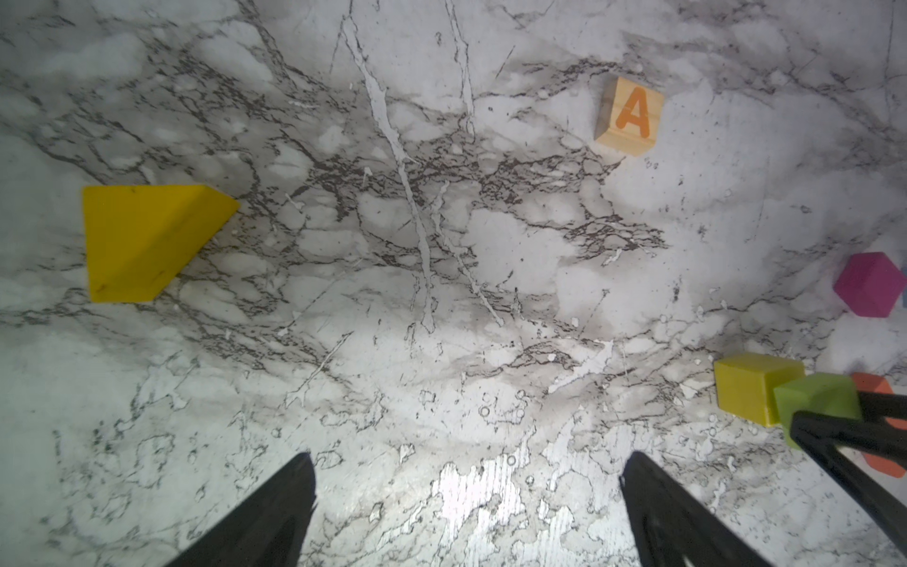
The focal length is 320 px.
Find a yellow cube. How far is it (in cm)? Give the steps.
Position in the image: (748, 374)
Edges: (749, 420), (762, 355)
Apparent span = √((762 − 749)² + (420 − 355)²) = 66 px
True span ≈ 3.8 cm
Distance from the camera = focal length × true span / apparent span = 320 × 3.8 / 66 = 18.4 cm
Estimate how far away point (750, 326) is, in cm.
20.9
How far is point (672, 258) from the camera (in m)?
0.20
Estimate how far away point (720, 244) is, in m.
0.20
